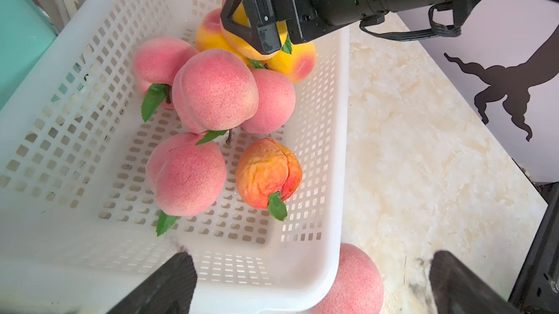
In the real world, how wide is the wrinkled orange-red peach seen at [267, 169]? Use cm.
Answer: Something like 6.9 centimeters.
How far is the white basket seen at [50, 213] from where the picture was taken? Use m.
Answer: Estimated at 0.203 meters.
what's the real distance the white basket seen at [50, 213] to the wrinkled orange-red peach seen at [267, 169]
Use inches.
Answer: Estimated: 6.9 inches.
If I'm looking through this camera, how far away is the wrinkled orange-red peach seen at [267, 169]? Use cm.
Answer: About 25.8 centimeters from the camera.
